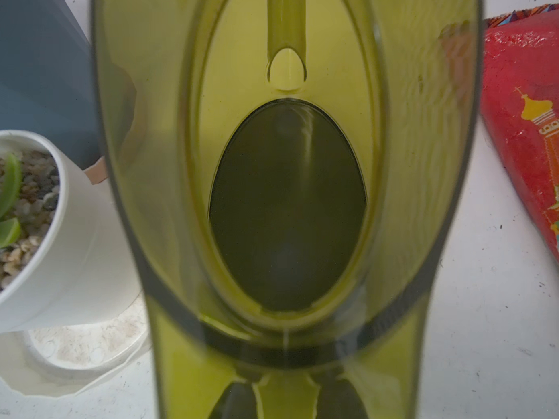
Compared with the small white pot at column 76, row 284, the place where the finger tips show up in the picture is lower.
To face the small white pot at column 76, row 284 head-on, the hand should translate 10 centimetres to the left and 1 centimetre up.
